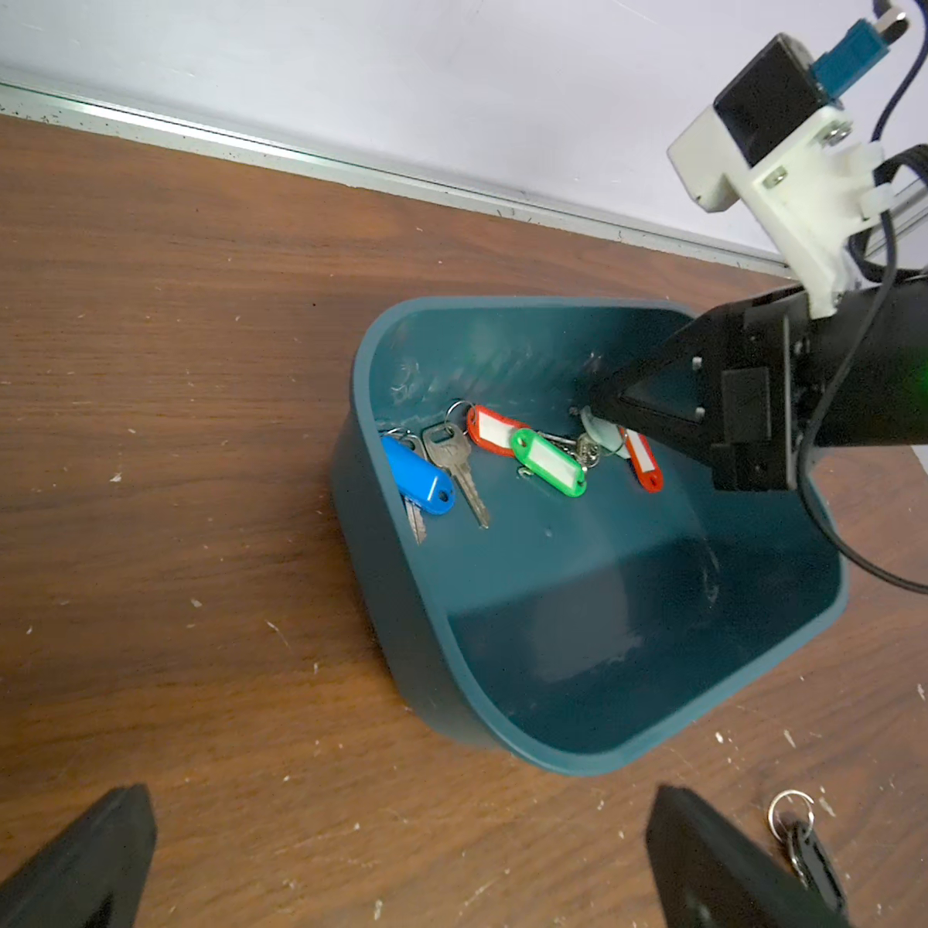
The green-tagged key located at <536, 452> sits 21 centimeters from the gripper's fingertips.
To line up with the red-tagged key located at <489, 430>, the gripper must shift right.
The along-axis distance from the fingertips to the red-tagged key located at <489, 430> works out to 20 centimeters.
